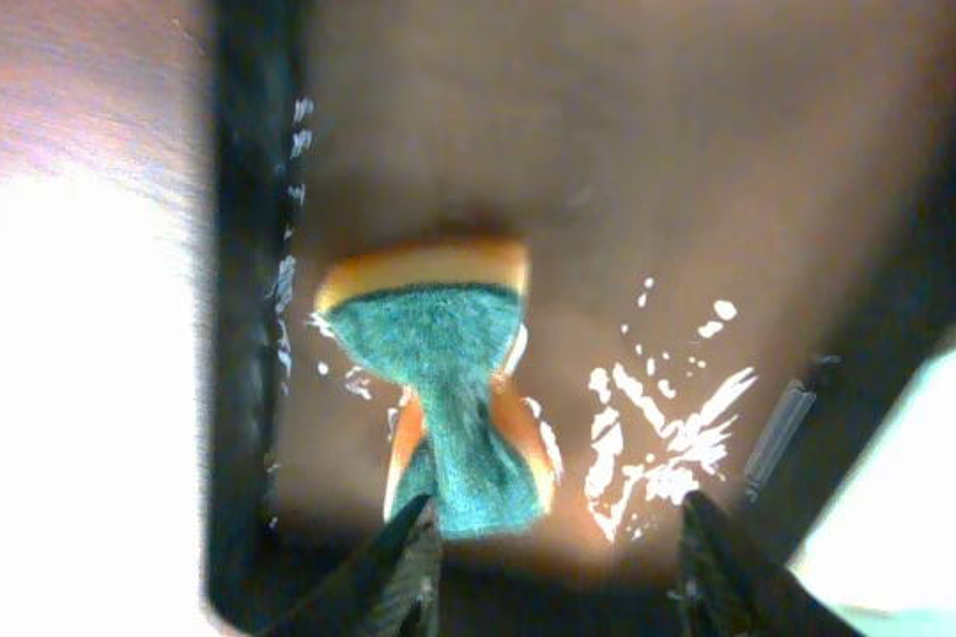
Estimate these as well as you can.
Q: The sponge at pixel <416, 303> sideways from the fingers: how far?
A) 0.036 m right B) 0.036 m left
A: B) 0.036 m left
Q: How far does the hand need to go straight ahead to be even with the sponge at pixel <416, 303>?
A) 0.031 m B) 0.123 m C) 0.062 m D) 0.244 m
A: C) 0.062 m
